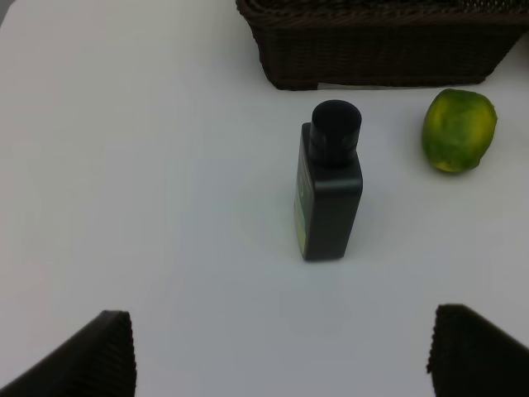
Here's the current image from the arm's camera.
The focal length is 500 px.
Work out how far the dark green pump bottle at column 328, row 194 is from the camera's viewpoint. Close to 33.7 cm.
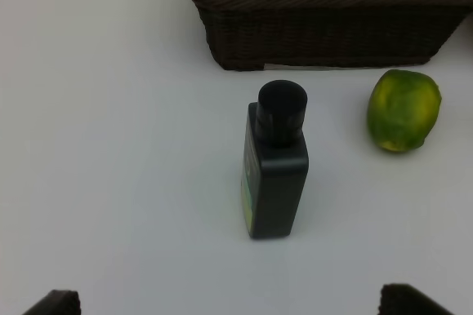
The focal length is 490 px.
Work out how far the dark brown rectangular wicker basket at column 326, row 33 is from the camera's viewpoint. Close to 48.4 cm.
